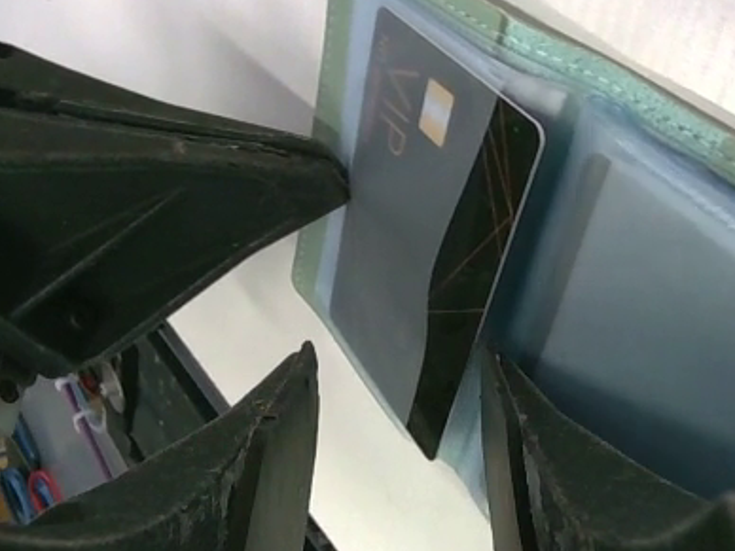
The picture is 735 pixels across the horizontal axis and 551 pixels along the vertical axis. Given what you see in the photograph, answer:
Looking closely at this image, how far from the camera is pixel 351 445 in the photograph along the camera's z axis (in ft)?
0.75

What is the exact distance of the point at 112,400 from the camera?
0.43m

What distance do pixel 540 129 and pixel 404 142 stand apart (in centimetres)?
4.1

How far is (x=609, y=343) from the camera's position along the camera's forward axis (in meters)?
0.13

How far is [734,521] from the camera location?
0.110ft

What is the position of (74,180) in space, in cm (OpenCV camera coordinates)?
(-6.1, -2.0, 16.1)

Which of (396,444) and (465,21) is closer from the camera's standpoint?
(465,21)

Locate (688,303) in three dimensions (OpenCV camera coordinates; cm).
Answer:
(5.0, 0.4, 11.2)

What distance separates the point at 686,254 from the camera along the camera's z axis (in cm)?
11.1

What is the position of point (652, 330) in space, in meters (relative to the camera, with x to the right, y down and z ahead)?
(0.047, 0.009, 0.119)

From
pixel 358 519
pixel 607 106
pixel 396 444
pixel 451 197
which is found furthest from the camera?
pixel 358 519

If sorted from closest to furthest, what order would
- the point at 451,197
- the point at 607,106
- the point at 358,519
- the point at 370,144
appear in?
the point at 607,106 < the point at 451,197 < the point at 370,144 < the point at 358,519

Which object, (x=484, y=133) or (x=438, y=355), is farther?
(x=438, y=355)

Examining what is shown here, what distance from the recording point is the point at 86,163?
0.511 ft

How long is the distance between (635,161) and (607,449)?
0.153 feet

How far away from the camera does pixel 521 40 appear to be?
128mm

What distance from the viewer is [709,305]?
109mm

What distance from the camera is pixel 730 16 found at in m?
0.10

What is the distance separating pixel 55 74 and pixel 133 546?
137mm

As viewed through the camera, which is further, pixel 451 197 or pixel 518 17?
pixel 451 197

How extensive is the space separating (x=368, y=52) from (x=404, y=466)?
0.362 feet

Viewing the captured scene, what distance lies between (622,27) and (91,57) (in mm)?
270
